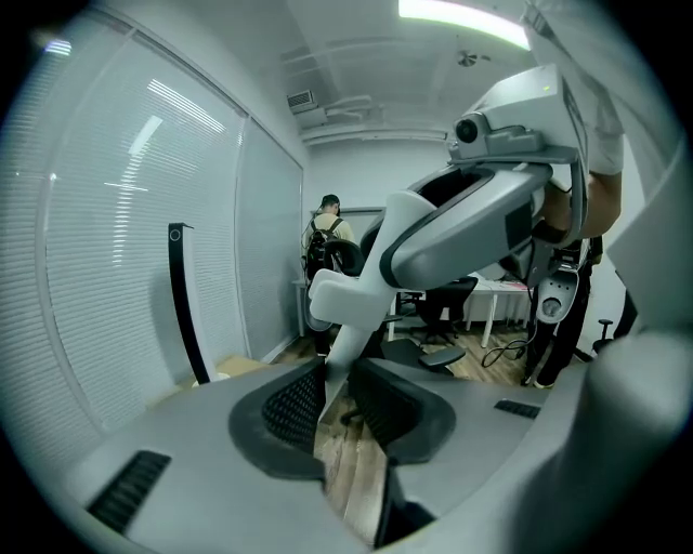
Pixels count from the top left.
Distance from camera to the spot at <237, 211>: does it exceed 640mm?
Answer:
yep
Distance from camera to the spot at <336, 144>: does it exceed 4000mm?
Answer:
nope
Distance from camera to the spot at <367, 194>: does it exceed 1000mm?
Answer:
yep
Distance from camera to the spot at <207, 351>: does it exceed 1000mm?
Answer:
nope
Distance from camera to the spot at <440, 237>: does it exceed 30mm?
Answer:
yep
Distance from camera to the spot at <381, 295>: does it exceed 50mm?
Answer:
yep
